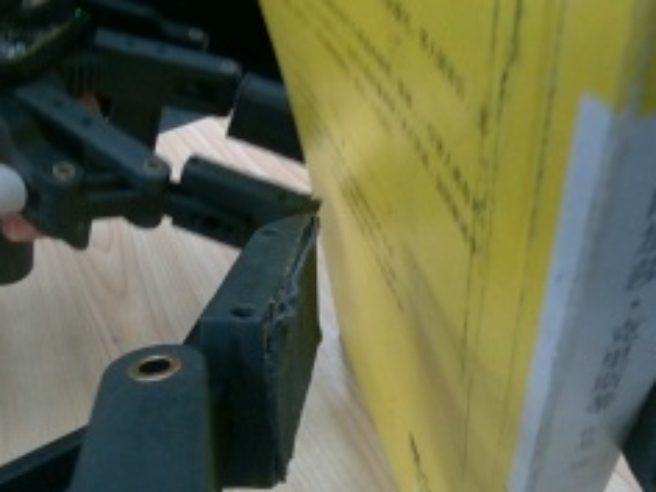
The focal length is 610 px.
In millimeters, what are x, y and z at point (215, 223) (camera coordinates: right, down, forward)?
(-32, -7, 180)

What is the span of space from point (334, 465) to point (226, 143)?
0.244 m

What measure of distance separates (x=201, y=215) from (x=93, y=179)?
0.098 ft

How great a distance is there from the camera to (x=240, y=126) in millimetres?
227

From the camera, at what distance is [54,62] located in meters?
0.194

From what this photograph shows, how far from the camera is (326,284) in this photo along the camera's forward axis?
0.997 feet

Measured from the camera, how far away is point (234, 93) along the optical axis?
0.223m

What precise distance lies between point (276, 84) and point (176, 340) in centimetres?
13.7

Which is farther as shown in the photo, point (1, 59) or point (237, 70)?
point (237, 70)

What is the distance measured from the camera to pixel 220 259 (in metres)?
0.329

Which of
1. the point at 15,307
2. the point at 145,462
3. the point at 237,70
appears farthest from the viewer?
the point at 15,307

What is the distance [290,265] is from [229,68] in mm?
154

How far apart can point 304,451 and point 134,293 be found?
0.131 m

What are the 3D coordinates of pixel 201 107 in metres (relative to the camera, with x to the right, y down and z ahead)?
(-0.046, -0.051, 0.225)

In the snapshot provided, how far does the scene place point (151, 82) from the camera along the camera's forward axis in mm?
216

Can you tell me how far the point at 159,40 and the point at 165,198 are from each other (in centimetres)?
8.2

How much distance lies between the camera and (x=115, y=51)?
0.208 metres

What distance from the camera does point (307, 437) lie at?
0.248m

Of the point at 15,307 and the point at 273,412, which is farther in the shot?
the point at 15,307

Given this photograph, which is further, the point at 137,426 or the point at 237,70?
the point at 237,70

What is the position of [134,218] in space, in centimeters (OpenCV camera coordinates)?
(-5.3, -0.8, 17.4)

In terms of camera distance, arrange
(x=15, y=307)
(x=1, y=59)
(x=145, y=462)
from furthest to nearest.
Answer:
(x=15, y=307)
(x=1, y=59)
(x=145, y=462)

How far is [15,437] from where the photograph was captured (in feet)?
0.881
